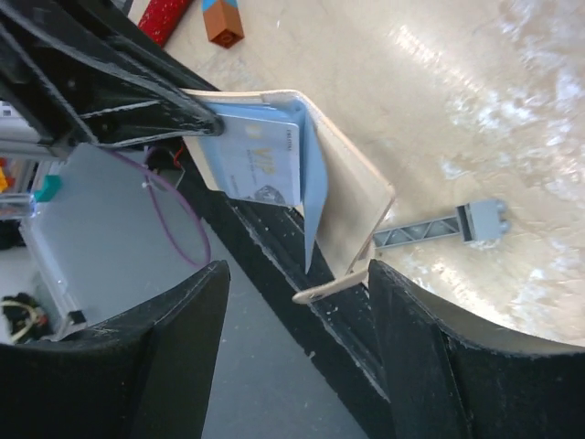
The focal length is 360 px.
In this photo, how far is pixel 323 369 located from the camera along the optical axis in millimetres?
402

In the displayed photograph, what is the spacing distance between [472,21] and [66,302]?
33.30 inches

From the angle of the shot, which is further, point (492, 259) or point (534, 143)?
point (492, 259)

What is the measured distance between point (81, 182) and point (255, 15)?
470 millimetres

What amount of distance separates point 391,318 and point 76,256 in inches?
30.11

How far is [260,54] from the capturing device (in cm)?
42.8

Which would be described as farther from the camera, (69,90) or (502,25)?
(502,25)

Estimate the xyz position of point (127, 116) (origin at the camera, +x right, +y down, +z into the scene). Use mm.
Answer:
(-103, -65, 213)

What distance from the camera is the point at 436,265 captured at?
0.332m

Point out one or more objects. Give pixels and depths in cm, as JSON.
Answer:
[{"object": "silver-grey credit card", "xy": [260, 165], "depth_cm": 23.3}]

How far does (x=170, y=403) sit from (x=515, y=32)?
0.346 meters

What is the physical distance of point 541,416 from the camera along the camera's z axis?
4.8cm

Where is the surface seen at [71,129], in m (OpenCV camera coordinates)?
(-0.134, -0.056, 0.209)

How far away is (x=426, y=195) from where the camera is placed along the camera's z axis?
33.2 cm

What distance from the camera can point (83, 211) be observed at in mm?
680

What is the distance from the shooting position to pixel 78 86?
0.193 meters

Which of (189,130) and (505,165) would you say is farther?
(505,165)

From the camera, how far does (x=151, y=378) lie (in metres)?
0.074
